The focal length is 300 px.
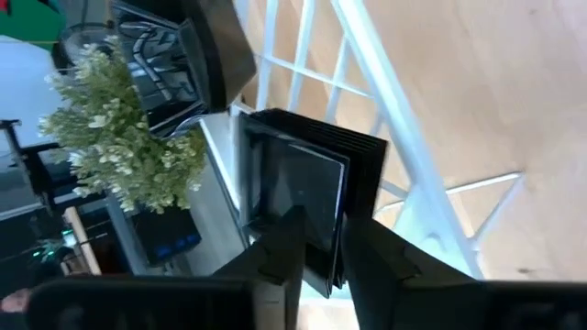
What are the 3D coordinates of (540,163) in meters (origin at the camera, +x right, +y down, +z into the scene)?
(0.175, -0.003, 0.210)

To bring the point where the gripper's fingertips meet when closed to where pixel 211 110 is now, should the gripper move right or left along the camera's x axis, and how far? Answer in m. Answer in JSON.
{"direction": "left", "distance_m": 0.052}

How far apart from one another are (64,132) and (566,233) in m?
0.426

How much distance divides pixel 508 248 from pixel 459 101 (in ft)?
0.413

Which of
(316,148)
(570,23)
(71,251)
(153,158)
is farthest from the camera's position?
(71,251)

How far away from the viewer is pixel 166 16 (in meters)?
0.147

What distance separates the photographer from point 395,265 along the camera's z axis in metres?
0.064

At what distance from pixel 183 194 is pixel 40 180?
10.815 feet

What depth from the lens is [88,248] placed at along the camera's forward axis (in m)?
2.347

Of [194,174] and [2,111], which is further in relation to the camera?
[2,111]

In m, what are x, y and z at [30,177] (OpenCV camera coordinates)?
(-2.431, 0.084, 2.690)

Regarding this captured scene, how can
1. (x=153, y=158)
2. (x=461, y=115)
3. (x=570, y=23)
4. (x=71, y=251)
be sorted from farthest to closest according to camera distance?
(x=71, y=251) > (x=153, y=158) > (x=461, y=115) > (x=570, y=23)

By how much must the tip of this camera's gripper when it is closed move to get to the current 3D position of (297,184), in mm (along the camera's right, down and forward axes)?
(-10, -13, 3)

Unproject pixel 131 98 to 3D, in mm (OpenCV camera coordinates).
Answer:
(-156, -66, 279)

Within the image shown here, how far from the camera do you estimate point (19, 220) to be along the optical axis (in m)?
2.629

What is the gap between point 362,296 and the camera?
0.255 ft

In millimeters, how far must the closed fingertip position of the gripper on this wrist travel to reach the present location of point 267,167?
32

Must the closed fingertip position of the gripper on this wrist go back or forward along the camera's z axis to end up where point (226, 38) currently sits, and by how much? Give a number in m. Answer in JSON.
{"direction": "forward", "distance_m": 0.033}

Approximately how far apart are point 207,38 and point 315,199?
0.089 metres

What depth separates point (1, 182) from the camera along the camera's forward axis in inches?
105.33

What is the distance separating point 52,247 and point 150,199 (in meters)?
3.227

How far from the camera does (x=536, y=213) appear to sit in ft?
0.720

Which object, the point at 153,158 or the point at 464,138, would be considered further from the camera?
the point at 153,158

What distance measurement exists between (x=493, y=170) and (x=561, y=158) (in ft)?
0.135

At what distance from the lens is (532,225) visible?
22.3cm

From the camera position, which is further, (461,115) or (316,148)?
(461,115)

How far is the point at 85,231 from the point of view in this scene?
2.420 metres
